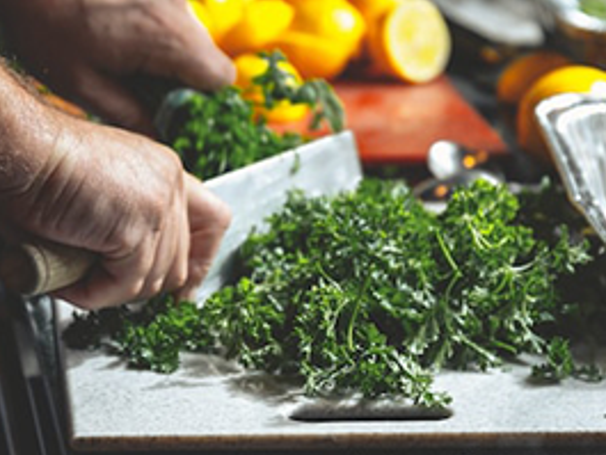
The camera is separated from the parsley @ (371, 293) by 1.29 metres.
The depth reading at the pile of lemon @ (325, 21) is 1.75 metres.
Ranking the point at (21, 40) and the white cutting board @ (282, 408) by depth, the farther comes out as the point at (21, 40).
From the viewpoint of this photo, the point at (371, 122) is 1.70 metres away.
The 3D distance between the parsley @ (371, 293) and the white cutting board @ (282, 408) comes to 0.09 metres.
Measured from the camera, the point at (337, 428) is 1.24 metres away.
